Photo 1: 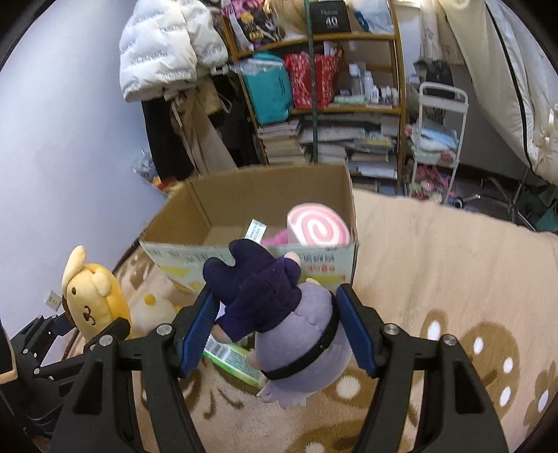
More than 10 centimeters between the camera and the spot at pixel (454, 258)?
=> Yep
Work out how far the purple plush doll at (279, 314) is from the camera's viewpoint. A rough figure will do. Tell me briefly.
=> 10 centimeters.
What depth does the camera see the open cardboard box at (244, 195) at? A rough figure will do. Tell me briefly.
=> It's about 32 centimeters away.
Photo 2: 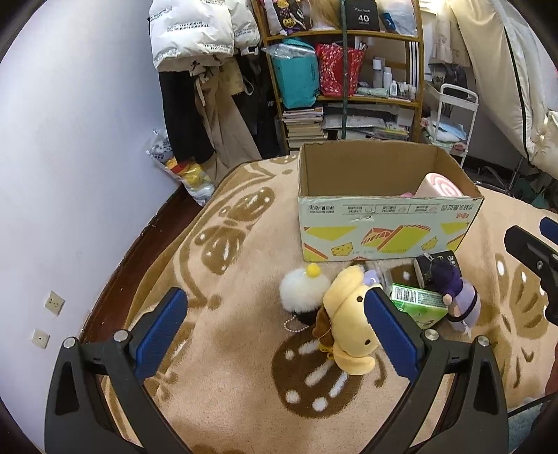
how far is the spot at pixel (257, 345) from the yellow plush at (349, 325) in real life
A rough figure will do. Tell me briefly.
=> Estimated: 11 centimeters.
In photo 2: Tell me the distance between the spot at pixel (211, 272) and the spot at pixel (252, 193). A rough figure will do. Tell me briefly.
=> ~19 centimeters
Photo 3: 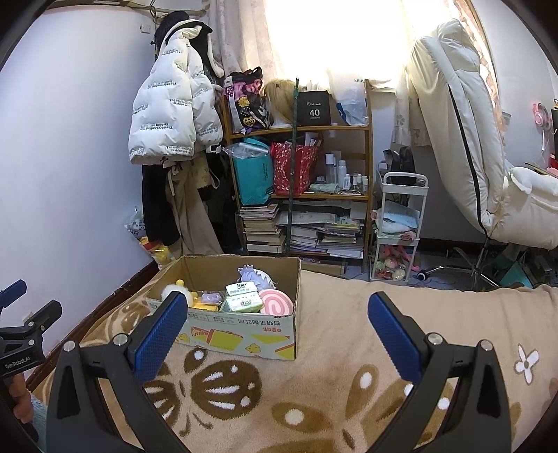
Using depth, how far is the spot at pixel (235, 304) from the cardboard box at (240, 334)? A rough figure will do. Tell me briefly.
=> Around 5 centimeters, point to point.
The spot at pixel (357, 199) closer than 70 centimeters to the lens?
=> Nope
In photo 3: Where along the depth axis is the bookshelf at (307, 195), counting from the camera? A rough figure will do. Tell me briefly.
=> Roughly 102 centimeters.
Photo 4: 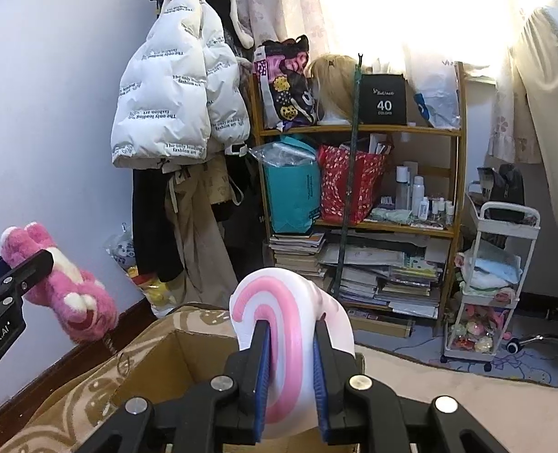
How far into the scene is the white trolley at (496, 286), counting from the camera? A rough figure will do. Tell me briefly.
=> It's about 62 centimeters away.
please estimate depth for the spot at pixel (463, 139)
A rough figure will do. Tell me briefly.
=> Maybe 67 centimeters.
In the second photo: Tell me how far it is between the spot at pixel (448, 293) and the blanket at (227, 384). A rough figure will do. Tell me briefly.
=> Roughly 27 centimeters in a straight line.
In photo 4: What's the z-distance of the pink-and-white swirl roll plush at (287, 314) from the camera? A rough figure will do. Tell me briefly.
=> The depth is 11 centimeters.
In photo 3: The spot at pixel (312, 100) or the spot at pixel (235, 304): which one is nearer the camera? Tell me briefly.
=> The spot at pixel (235, 304) is in front.
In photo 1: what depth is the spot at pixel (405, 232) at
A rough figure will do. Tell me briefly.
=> Estimated at 30 centimeters.
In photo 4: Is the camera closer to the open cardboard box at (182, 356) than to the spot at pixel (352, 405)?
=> Nope
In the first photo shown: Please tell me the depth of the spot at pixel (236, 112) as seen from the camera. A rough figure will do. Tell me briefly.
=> Around 98 centimeters.
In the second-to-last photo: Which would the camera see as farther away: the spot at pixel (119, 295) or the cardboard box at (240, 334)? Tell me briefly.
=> The spot at pixel (119, 295).
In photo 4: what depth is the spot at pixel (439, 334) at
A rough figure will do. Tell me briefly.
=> 91 centimeters or so.
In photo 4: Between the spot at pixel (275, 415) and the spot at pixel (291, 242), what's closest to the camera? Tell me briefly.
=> The spot at pixel (275, 415) is nearer.
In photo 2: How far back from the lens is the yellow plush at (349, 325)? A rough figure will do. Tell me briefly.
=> Somewhere near 19 centimeters.
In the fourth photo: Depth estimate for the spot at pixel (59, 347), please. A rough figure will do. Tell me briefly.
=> Around 85 centimeters.
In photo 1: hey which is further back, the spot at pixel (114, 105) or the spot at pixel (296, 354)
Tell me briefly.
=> The spot at pixel (114, 105) is deeper.
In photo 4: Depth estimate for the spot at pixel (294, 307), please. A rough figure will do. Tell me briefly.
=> Depth: 11 centimeters.
